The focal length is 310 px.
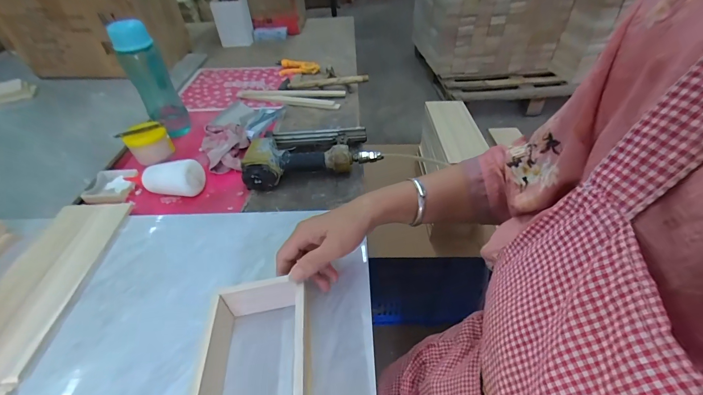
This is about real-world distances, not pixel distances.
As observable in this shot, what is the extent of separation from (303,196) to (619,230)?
456mm

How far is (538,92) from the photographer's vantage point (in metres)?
2.046

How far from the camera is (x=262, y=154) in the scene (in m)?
0.549

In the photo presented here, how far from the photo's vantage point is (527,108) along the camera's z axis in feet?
6.585

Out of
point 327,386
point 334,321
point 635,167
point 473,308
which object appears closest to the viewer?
point 635,167

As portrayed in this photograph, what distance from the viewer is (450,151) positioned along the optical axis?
34.47 inches

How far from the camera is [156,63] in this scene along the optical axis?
0.648 meters

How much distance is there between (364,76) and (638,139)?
0.734 metres

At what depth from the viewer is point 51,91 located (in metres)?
0.853

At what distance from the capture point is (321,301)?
15.53 inches

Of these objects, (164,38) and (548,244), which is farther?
(164,38)

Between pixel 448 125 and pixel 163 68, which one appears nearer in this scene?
pixel 163 68

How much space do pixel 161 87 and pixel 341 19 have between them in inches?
32.91

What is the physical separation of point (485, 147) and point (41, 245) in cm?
96.7

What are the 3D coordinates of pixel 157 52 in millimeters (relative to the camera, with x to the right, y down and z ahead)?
(-401, -299, 640)

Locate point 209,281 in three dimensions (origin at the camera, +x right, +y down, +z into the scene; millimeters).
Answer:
(-190, 113, 414)

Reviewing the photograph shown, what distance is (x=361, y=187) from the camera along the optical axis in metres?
0.571

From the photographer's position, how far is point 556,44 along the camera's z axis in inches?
80.60

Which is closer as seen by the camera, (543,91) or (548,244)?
(548,244)

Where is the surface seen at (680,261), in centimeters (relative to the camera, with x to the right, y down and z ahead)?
(14.2, 2.8, 13.4)

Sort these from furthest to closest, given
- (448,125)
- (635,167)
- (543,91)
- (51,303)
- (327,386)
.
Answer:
(543,91)
(448,125)
(51,303)
(327,386)
(635,167)

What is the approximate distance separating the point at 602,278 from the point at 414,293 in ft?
2.794

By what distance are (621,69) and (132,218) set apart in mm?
624
